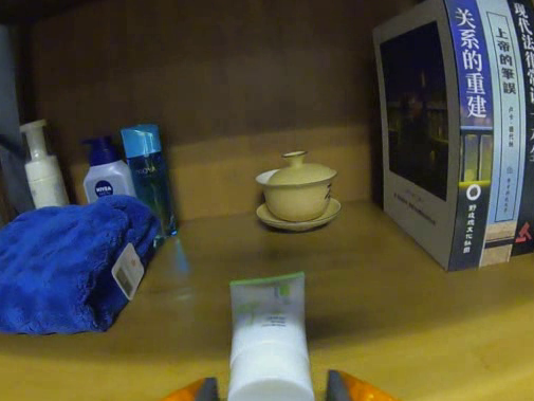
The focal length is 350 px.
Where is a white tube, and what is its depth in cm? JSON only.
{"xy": [270, 353], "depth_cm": 15.2}
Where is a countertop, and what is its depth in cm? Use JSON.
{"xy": [431, 345], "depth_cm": 20.0}
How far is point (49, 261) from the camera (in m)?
0.24
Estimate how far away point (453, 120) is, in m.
0.22
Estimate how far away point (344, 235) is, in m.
0.36
